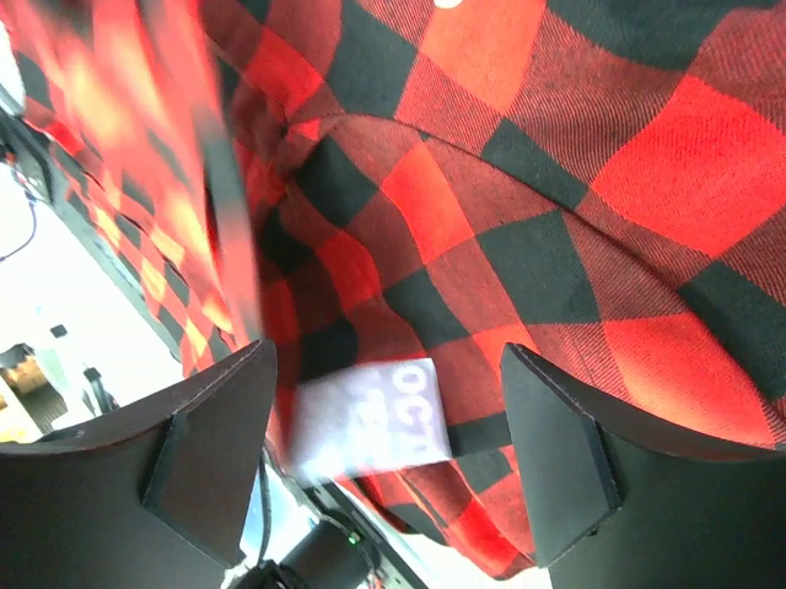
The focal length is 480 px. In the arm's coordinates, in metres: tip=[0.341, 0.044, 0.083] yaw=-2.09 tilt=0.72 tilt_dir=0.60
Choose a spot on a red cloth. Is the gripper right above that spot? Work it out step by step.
Red cloth: pixel (549, 177)
Spot straight below the gripper: (481, 274)
Gap right in the picture: about 0.021 m
Gap up in the picture: about 0.046 m
Picture right, in the arm's axes = (cos(yaw), sin(yaw)) = (cos(-2.09), sin(-2.09)) = (-0.496, -0.868)
Picture up, in the arm's axes = (-sin(yaw), cos(yaw)) = (0.868, -0.496)
Move = gap right * picture right + gap up * picture up = 0.021 * (-0.496, -0.868) + 0.046 * (0.868, -0.496) = (0.030, -0.041) m
Target = tip + move = (0.341, 0.044) + (0.030, -0.041) = (0.371, 0.003) m
Distance to move = sqrt(0.030^2 + (-0.041)^2) = 0.051 m
Lined up (within 0.02 m)? 0.051 >= 0.02, so no
